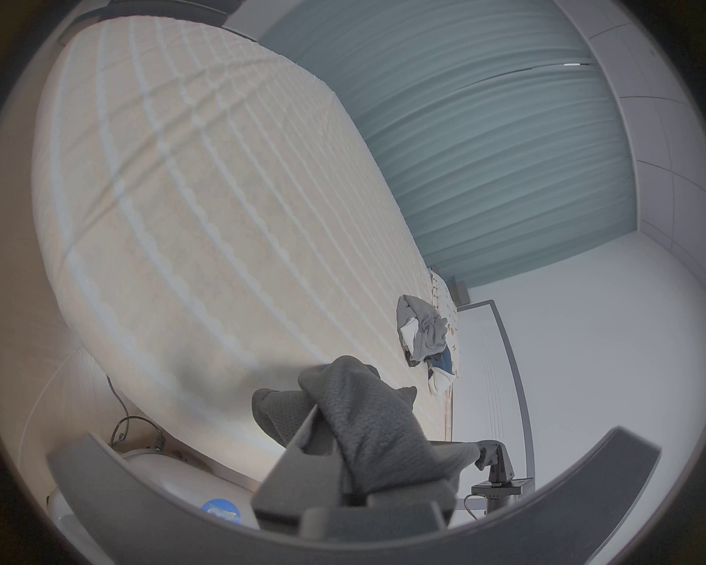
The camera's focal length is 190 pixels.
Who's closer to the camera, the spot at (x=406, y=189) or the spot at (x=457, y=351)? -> spot at (x=457, y=351)
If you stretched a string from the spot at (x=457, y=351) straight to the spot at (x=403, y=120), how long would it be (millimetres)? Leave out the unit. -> 1733
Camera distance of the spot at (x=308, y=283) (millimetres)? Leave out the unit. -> 328
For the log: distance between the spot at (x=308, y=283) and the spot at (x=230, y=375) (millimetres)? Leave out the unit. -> 190
